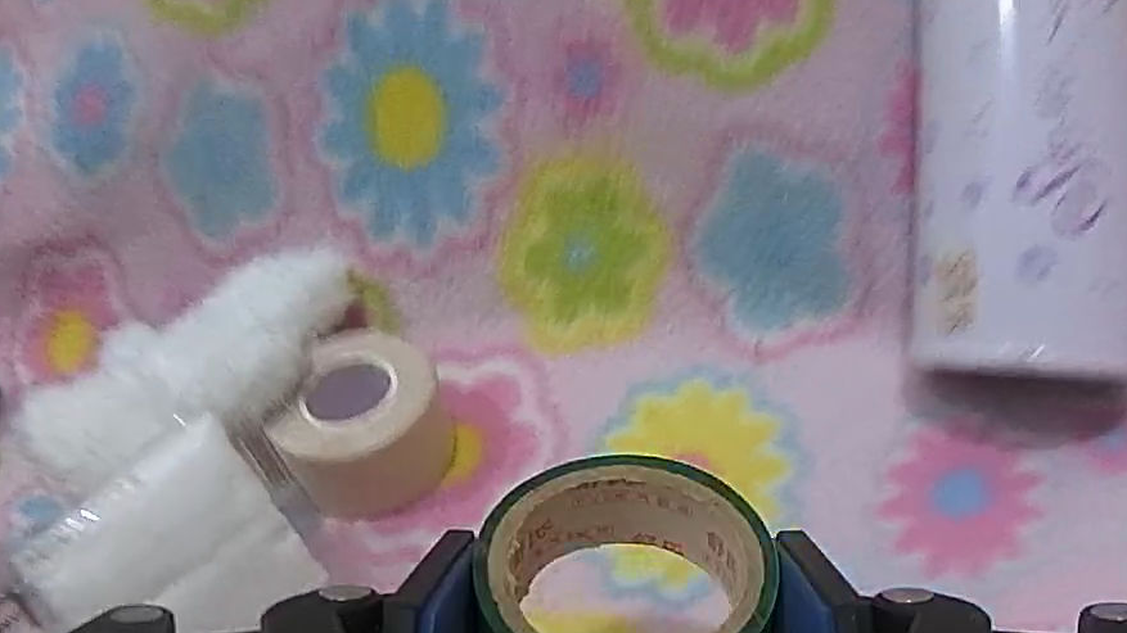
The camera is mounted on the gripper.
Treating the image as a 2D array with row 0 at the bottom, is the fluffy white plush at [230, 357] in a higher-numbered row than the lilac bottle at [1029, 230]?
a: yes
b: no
b: no
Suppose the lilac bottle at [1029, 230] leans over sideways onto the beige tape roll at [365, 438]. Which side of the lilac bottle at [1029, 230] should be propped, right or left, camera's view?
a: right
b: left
b: left
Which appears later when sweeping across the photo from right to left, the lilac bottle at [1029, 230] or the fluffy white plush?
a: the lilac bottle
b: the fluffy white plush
b: the fluffy white plush
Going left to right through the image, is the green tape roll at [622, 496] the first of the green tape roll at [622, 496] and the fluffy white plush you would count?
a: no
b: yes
a: no
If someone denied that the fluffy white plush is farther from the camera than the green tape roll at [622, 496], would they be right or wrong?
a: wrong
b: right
a: wrong
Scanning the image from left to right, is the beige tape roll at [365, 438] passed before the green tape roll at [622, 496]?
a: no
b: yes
b: yes
